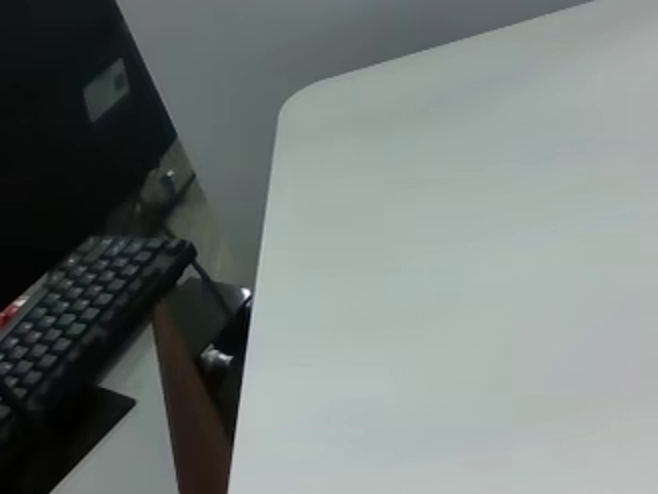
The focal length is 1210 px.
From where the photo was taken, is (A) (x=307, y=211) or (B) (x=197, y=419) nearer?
(A) (x=307, y=211)

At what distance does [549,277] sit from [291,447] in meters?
0.135

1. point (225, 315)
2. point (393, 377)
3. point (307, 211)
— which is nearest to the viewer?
point (393, 377)

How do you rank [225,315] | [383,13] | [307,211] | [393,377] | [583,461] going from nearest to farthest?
[583,461], [393,377], [307,211], [383,13], [225,315]

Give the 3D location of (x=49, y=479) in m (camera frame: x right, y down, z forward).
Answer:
(-0.198, 0.164, 0.851)

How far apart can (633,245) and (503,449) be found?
0.407 feet

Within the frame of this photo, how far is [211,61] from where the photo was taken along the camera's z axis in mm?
833

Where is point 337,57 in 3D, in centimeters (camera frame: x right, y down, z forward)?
(0.5, -12.9, 82.0)

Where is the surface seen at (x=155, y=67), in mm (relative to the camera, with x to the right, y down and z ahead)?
(-122, -126, 842)

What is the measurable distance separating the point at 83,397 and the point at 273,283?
1.233ft

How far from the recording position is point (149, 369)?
3.074 feet

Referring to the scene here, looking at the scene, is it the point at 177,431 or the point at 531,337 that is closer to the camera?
the point at 531,337

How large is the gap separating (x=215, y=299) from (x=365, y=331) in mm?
1075

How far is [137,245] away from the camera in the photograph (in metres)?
1.035

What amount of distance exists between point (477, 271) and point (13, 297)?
0.444m

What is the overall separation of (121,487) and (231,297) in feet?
2.568

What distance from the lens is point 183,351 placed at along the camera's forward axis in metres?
1.111

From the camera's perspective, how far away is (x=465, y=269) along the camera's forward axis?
555 millimetres

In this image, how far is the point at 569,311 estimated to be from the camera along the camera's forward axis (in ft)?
1.667

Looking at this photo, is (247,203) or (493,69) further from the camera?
(247,203)

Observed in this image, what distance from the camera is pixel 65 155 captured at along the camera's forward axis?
2.919 ft

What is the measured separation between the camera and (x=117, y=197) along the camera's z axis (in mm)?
946

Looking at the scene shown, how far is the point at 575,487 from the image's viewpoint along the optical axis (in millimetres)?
431
